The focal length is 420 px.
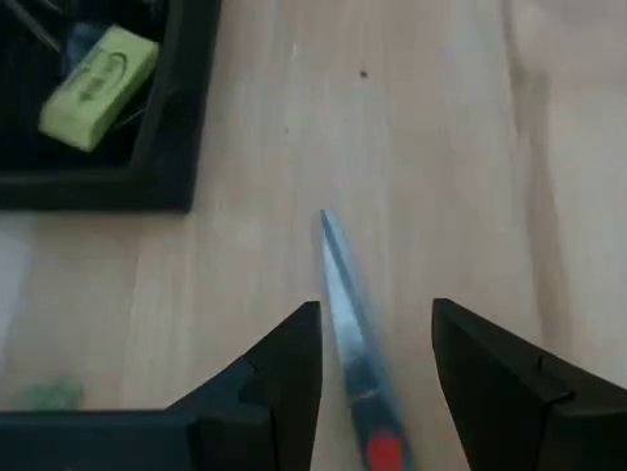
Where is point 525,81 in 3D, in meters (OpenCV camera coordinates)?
(0.079, -0.057, 0.153)

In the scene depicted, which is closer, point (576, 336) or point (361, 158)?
point (576, 336)

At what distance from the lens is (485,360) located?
0.07 m

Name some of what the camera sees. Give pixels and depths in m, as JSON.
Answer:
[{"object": "steel blade", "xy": [348, 306], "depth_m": 0.141}]

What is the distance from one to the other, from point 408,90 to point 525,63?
45 millimetres

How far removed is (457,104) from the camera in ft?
0.51

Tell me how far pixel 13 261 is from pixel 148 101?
0.08m

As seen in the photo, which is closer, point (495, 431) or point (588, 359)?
point (495, 431)

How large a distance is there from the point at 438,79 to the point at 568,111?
1.90 inches

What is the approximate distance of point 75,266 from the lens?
0.16 metres

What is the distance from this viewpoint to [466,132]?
15.1cm

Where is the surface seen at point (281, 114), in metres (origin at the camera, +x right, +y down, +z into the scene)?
(-0.012, -0.047, 0.166)

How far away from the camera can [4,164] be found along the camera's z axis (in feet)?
0.54

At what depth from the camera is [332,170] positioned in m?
0.16

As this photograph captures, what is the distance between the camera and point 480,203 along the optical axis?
5.65 inches

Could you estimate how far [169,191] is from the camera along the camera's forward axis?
0.514 ft

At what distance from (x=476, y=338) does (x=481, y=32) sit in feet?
0.44

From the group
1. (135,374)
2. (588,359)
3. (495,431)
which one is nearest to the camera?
(495,431)
